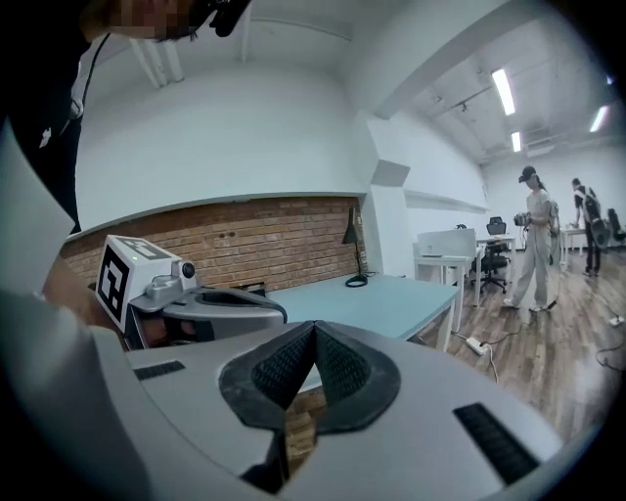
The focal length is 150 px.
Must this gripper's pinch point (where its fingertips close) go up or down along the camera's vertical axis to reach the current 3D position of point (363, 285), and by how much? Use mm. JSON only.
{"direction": "down", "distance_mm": 176}

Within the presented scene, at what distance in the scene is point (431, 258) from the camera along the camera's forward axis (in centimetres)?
130.0

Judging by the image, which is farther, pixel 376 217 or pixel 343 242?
pixel 376 217

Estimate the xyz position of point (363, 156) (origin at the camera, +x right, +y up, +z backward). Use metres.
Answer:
(0.411, 0.790, -1.090)

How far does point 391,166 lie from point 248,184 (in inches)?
43.71

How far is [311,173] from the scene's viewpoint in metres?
1.01

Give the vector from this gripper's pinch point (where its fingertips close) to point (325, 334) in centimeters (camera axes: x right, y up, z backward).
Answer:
(1.4, -0.7, 1.2)

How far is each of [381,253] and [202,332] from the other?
4.000 ft

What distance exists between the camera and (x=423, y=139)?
1585mm

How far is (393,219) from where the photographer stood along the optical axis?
3.888 ft

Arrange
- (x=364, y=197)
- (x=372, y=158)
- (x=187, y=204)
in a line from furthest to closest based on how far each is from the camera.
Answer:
(x=364, y=197), (x=372, y=158), (x=187, y=204)

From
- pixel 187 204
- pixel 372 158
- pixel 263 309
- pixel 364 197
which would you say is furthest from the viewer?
pixel 364 197

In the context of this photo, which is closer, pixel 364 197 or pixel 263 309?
pixel 263 309

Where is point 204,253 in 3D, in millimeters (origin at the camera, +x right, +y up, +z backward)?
(-767, -34, -882)

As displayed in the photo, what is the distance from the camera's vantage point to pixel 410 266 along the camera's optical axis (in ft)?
4.06

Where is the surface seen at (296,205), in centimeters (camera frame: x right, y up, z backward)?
(-14.2, 33.7, -111.4)

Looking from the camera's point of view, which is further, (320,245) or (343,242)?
(320,245)

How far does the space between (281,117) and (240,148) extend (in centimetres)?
44.2

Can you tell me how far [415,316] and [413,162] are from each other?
5.917ft

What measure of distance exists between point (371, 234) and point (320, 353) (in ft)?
4.08

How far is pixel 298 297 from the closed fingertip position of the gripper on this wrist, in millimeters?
781

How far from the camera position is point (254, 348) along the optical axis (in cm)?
6.1

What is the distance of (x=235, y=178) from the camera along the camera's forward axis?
83.2cm

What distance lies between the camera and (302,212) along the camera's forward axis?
1.13 meters

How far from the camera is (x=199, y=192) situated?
751 millimetres

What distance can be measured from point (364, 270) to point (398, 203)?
70.6 cm

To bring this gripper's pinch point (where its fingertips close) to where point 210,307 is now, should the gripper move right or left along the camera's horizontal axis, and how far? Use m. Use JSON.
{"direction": "left", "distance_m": 0.081}
